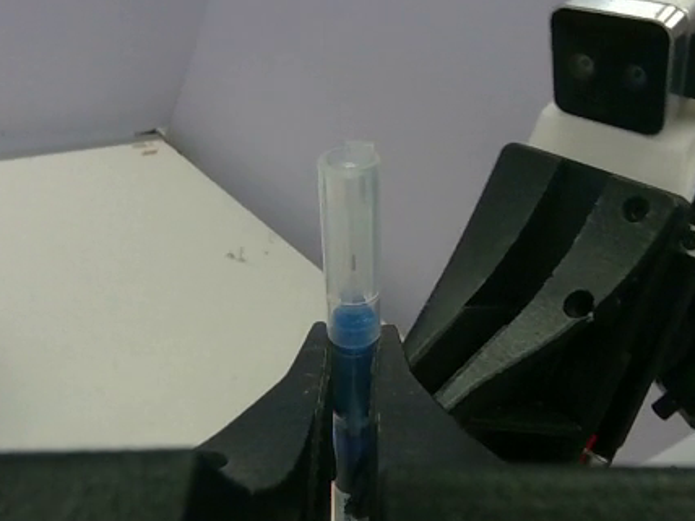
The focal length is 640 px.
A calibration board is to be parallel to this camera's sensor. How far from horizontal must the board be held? Roughly 60°
